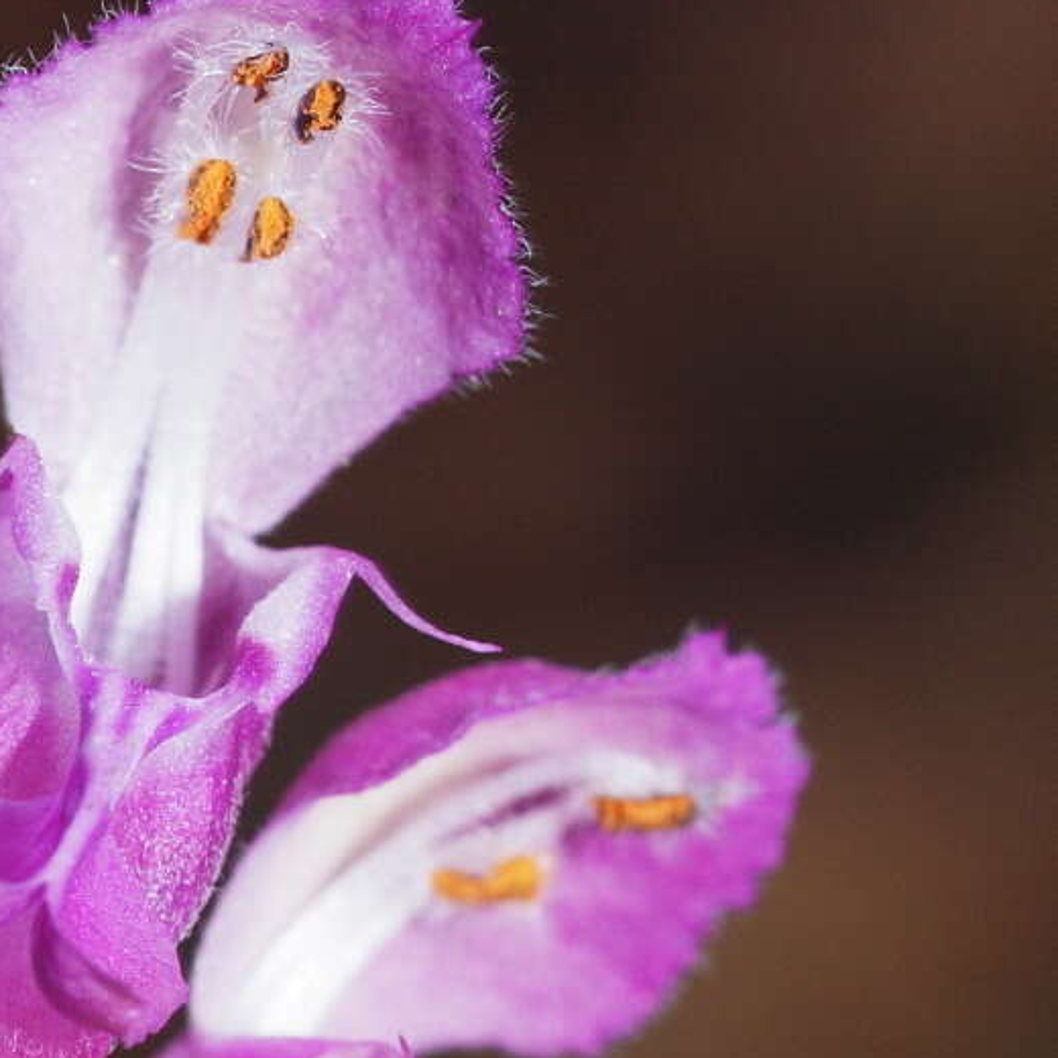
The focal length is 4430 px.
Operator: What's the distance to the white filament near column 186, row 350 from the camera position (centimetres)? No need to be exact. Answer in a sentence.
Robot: From where the picture was taken, the white filament near column 186, row 350 is about 7 cm away.
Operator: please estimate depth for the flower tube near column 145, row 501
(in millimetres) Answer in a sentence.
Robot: In this image, the depth of the flower tube near column 145, row 501 is roughly 74 mm.
